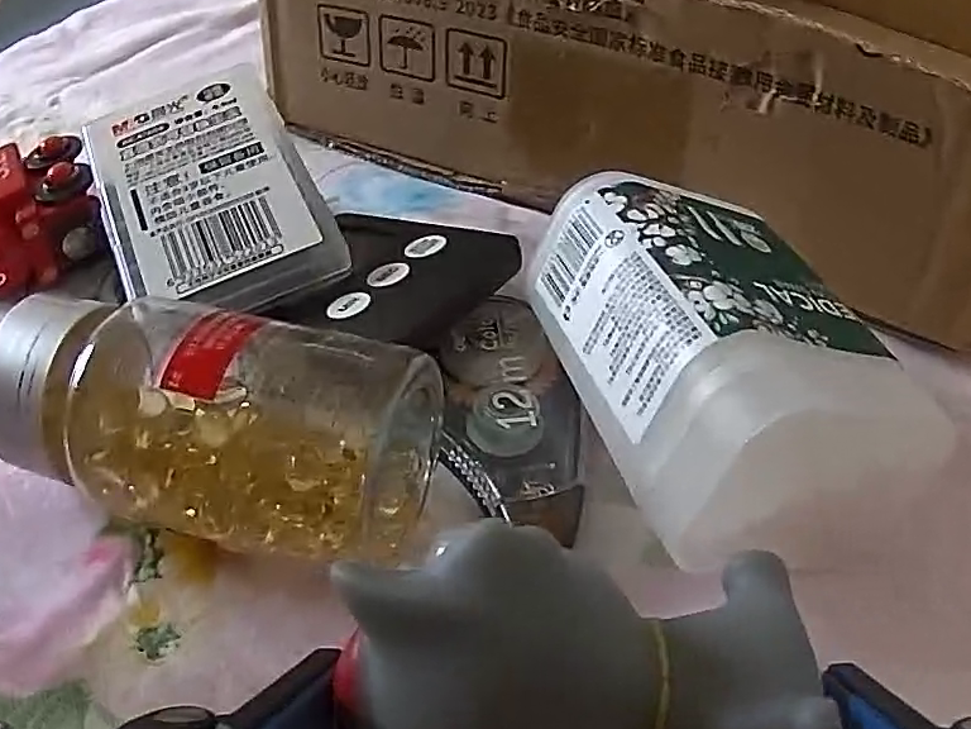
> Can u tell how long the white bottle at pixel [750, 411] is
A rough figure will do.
0.10 m
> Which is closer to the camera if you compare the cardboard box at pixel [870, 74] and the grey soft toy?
The grey soft toy
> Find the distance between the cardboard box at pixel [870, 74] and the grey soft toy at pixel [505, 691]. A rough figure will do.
0.17 m
